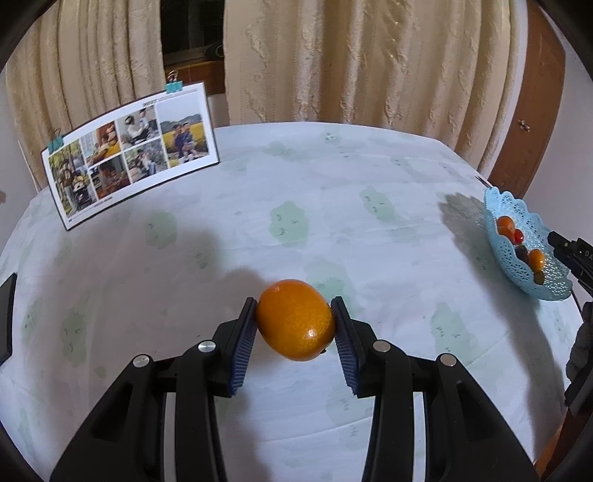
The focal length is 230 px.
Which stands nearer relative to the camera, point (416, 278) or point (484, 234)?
point (416, 278)

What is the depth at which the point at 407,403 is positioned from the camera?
46 mm

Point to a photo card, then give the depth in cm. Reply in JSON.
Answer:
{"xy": [130, 156], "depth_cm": 25.6}

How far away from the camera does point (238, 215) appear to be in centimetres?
25.6

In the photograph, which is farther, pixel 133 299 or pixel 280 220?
pixel 280 220

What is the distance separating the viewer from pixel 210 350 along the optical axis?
0.236 feet

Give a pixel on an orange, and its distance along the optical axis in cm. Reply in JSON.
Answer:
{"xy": [294, 325], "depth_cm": 9.7}

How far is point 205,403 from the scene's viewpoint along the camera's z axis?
0.048m

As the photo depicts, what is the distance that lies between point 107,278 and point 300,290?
0.223 m

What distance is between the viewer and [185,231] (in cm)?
23.6

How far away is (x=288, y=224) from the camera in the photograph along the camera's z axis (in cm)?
24.9

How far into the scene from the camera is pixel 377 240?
0.239 meters

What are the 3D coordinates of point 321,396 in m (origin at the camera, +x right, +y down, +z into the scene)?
(0.019, 0.109, 0.135)

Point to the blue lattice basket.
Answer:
(518, 266)

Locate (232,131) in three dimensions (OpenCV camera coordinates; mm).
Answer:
(-119, -215, 387)

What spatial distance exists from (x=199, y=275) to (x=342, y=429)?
178 millimetres

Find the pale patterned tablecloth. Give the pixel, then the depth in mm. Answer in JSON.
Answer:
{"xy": [334, 207], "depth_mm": 272}

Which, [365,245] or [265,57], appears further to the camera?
[265,57]

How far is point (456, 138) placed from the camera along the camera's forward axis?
2.269 ft

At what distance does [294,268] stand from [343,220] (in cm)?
9.0

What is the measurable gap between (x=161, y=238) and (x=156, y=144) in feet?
0.528
